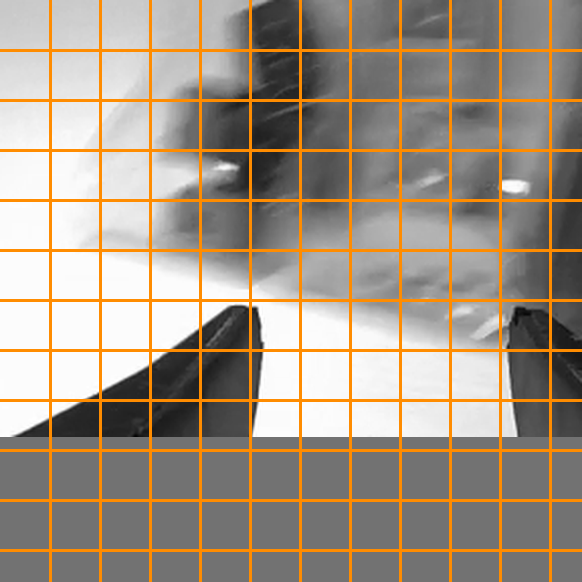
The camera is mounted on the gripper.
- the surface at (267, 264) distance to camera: 30 cm.
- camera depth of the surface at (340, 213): 29 cm.
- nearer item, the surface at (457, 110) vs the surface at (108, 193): The surface at (457, 110).
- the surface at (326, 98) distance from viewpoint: 30 cm.
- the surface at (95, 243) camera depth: 37 cm.
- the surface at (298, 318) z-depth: 33 cm.
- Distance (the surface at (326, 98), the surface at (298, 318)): 9 cm.
